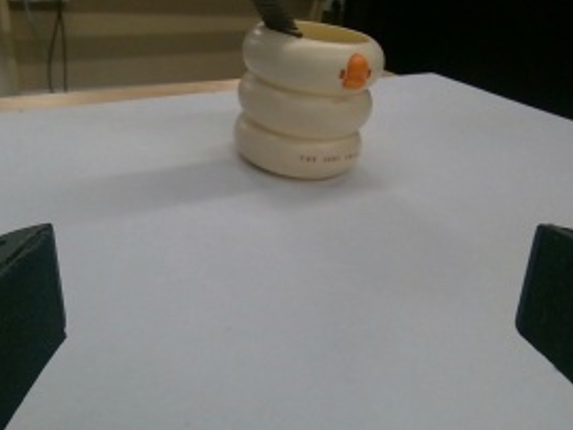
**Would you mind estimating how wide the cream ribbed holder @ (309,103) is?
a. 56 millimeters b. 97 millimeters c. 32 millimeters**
b. 97 millimeters

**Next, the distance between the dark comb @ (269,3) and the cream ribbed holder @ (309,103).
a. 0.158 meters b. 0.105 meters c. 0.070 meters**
c. 0.070 meters

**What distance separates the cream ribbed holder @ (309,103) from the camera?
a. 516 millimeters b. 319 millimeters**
b. 319 millimeters

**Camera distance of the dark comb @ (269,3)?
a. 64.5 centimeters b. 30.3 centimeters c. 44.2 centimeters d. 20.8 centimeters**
b. 30.3 centimeters

